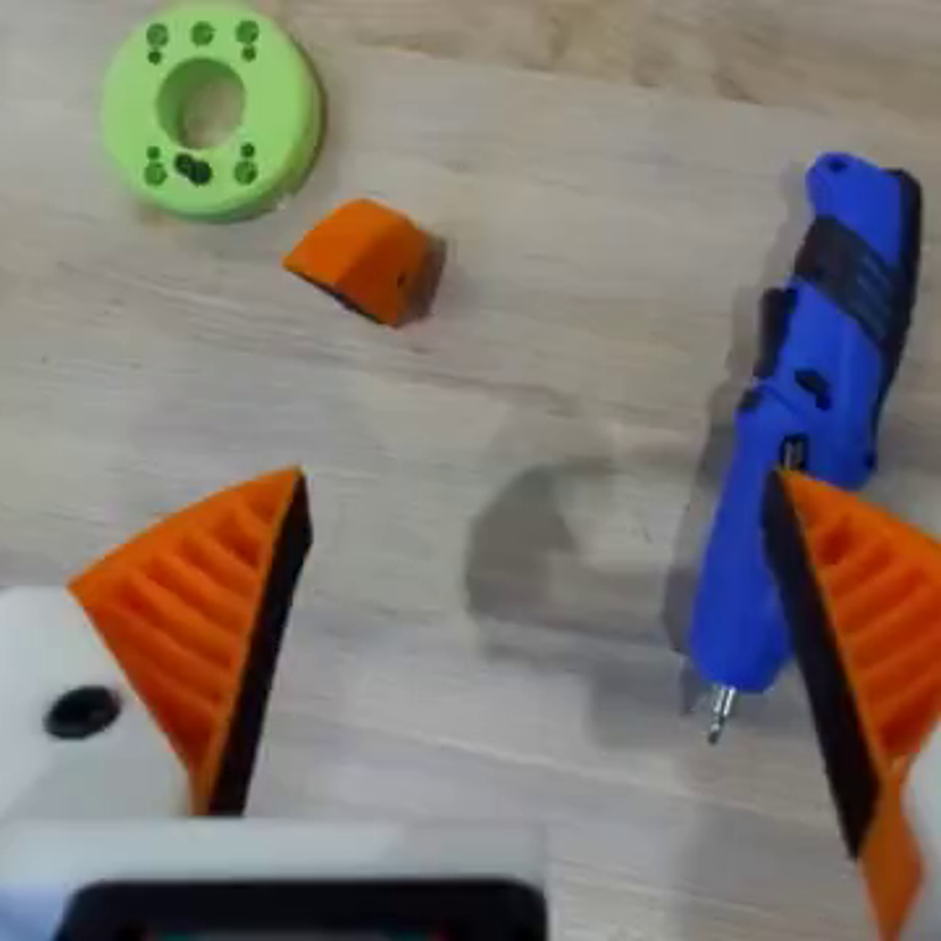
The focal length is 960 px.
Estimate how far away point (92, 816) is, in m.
0.11
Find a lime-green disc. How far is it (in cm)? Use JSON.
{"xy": [205, 43], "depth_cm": 39.7}
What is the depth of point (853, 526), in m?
0.17
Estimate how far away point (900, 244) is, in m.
0.35
